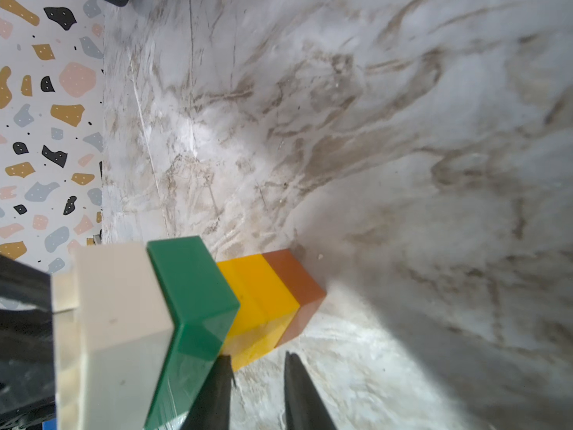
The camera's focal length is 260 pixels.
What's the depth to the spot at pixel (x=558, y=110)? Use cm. 7.6 centimetres
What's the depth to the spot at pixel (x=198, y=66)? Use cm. 20.1 centimetres
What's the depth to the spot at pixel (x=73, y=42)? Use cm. 43.9 centimetres
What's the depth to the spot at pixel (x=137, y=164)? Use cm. 31.6 centimetres
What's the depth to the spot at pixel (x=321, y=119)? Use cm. 12.5 centimetres
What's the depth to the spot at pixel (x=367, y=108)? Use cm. 11.0 centimetres
